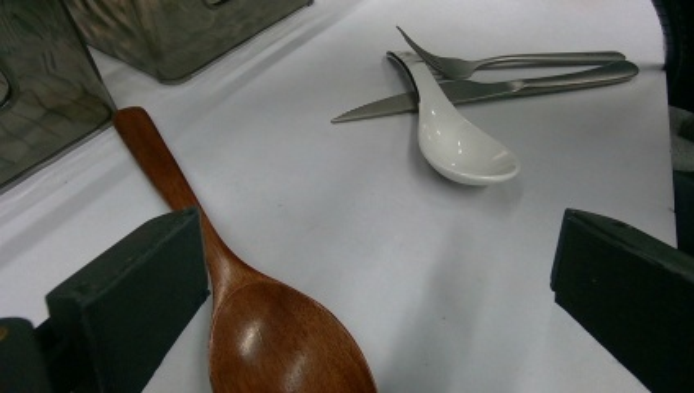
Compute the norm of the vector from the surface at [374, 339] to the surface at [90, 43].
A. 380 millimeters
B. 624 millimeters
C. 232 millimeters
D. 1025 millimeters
C
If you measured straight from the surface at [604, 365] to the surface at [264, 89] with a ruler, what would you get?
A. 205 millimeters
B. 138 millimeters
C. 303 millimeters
A
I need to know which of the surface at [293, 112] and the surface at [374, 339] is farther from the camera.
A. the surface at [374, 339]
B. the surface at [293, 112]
B
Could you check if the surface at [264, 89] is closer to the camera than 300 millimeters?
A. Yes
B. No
A
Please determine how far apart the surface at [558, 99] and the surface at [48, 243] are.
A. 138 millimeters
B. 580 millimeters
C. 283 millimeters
C
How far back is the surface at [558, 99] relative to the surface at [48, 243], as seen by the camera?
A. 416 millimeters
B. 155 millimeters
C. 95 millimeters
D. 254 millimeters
C
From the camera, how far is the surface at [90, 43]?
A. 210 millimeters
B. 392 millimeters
A
